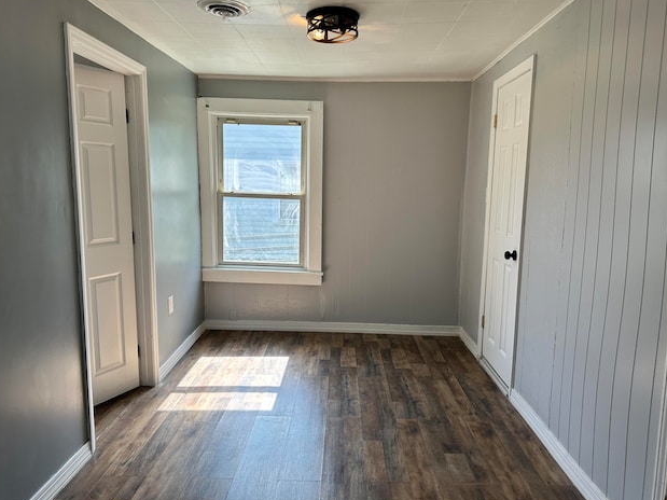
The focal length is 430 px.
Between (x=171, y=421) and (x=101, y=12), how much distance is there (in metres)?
2.26

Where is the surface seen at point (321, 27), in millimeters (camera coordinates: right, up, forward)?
(-61, 1149, 2219)

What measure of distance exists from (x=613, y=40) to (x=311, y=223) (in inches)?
101

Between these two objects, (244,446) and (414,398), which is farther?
(414,398)

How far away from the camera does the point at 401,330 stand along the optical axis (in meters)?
4.05

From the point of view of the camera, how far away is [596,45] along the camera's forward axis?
191 cm

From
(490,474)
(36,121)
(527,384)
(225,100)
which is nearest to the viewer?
(36,121)

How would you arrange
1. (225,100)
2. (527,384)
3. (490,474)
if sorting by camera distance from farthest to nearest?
1. (225,100)
2. (527,384)
3. (490,474)

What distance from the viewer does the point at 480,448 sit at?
2.31m

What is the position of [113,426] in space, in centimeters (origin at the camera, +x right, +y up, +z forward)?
(-126, -101, 248)

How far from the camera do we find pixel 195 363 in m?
3.34

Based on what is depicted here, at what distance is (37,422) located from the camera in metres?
1.78

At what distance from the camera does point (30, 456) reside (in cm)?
176

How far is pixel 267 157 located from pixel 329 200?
68 cm

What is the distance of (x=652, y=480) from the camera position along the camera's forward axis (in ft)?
5.05

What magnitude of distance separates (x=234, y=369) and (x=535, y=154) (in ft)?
8.24

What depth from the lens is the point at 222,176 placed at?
12.8 ft

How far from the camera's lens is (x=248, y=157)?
3874 millimetres

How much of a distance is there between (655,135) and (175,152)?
291 centimetres

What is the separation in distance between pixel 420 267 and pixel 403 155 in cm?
102

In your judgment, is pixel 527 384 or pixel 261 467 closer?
pixel 261 467

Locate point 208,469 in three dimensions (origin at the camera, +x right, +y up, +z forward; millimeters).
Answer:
(-609, -1069, 2103)

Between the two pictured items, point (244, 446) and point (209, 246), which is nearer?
point (244, 446)
